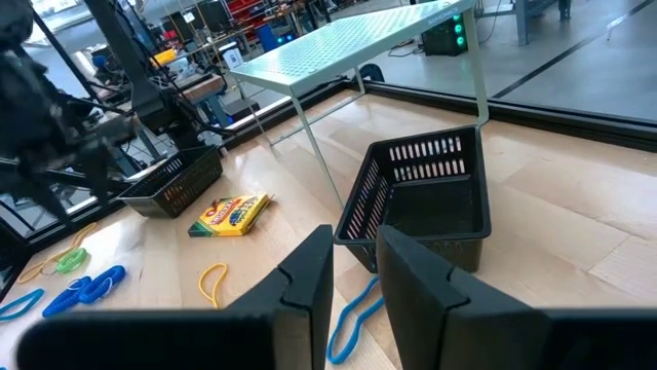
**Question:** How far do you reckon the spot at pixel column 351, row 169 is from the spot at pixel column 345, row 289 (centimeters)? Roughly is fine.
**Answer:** Best guess: 20 cm.

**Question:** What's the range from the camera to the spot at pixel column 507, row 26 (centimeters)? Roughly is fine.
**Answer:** About 347 cm from the camera.

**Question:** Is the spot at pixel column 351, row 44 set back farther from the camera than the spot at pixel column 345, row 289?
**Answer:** yes

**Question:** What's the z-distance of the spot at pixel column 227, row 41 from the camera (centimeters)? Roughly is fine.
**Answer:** 382 cm from the camera.

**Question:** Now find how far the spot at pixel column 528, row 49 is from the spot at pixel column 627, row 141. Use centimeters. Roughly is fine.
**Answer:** The distance is about 306 cm.

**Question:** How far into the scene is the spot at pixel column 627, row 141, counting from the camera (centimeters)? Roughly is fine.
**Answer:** Around 30 cm.

